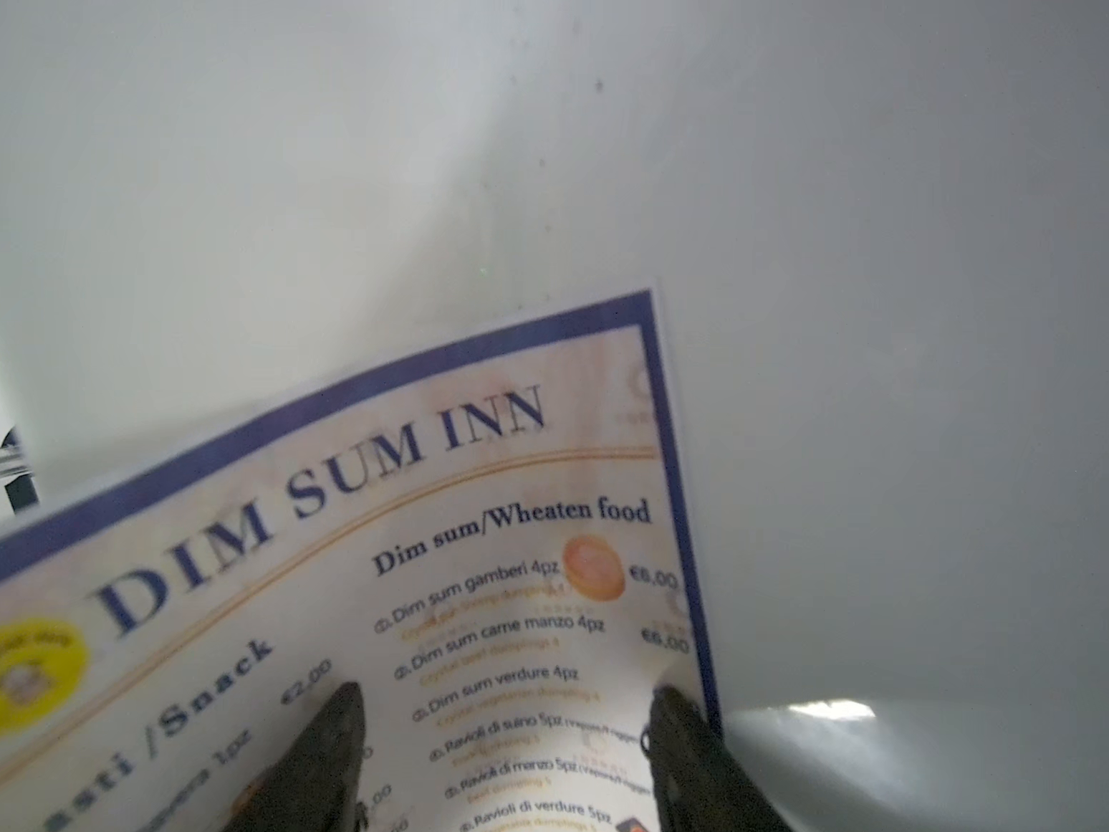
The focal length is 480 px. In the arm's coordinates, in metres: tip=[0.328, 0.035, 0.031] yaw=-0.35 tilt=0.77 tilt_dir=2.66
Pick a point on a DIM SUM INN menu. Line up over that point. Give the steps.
DIM SUM INN menu: pixel (494, 522)
Going straight down, the gripper lands at: (568, 669)
Gap right in the image ≈ -0.013 m
Gap up in the image ≈ 0.033 m
Image right, in the arm's axes = (cos(yaw), sin(yaw)) = (cos(-0.35), sin(-0.35)) = (0.939, -0.343)
Image up, in the arm's axes = (-sin(yaw), cos(yaw)) = (0.343, 0.939)
Move = gap right * image right + gap up * image up = -0.013 * (0.939, -0.343) + 0.033 * (0.343, 0.939) = (-0.001, 0.035) m
Goal = tip + move = (0.328, 0.035) + (-0.001, 0.035) = (0.327, 0.070) m
Length of the move = sqrt((-0.001)^2 + 0.035^2) = 0.035 m
Lined up before the move (within 0.02 m)? 0.035 >= 0.02, so no
